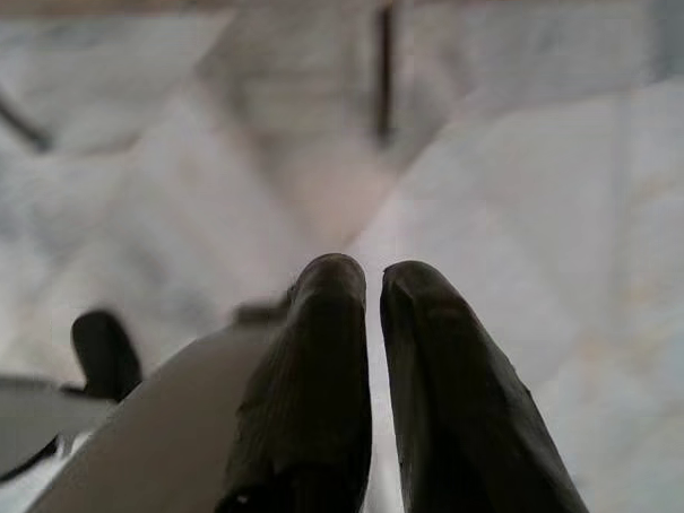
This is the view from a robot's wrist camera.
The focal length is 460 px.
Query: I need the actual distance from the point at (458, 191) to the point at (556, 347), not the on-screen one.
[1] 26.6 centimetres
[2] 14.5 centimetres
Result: [1]
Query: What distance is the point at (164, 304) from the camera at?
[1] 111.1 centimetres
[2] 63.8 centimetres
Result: [2]
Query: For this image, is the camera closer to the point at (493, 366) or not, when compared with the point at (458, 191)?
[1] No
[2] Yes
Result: [2]
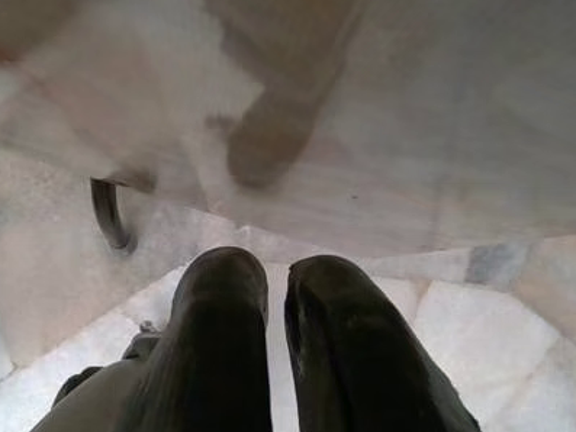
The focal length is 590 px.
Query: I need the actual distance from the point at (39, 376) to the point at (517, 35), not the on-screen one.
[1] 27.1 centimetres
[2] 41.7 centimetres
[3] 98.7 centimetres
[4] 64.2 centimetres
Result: [4]
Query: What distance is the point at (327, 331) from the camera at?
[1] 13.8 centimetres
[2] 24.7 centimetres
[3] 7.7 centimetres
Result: [3]
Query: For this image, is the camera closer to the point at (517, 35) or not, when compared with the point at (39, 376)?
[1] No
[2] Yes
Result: [2]
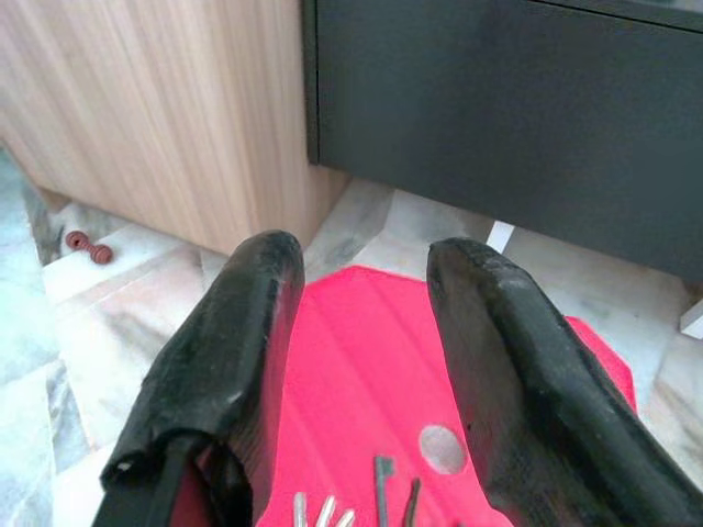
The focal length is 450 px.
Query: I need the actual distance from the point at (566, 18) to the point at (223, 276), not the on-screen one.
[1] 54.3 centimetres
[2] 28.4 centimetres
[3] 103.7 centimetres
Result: [1]
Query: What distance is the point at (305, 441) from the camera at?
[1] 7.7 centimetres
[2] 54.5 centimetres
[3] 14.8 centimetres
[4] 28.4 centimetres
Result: [4]
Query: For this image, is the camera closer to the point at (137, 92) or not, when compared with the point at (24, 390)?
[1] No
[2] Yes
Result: [2]
